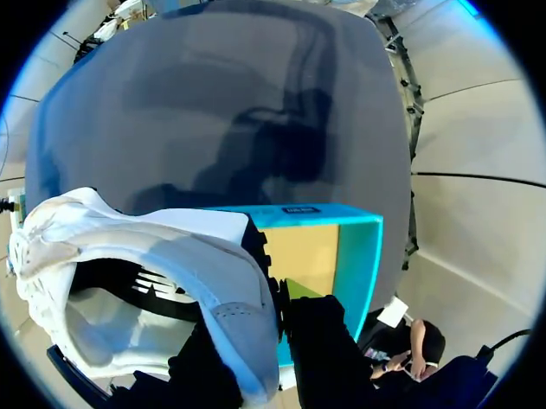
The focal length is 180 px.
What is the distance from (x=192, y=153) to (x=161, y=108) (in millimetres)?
139

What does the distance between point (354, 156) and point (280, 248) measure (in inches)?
9.97

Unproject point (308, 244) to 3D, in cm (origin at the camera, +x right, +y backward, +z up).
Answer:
(7.4, -37.2, -8.3)

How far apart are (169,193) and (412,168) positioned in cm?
153.2

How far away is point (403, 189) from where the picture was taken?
0.391 meters

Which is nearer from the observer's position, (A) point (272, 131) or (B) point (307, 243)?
(A) point (272, 131)

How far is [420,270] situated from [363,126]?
1.480 m

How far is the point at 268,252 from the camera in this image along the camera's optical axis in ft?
1.193

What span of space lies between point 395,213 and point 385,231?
0.056 metres

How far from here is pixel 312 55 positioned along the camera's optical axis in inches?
12.76

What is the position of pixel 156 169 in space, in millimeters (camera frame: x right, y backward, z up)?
(-241, -319, 73)

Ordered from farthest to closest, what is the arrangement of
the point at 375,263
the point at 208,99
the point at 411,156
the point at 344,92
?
1. the point at 411,156
2. the point at 344,92
3. the point at 208,99
4. the point at 375,263

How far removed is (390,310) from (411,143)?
1.306 meters

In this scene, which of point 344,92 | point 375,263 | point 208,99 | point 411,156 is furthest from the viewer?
point 411,156

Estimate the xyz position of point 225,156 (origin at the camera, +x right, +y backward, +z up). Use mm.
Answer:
(-91, -334, 93)

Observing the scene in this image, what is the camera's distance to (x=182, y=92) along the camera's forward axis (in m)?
0.304

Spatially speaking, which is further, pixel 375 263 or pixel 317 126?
pixel 317 126

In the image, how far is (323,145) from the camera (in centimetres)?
35.3

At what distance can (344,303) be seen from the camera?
33.3cm

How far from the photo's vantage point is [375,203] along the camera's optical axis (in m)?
0.383

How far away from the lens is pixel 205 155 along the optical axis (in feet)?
1.080

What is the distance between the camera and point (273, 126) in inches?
13.28

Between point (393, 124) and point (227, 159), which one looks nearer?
point (227, 159)
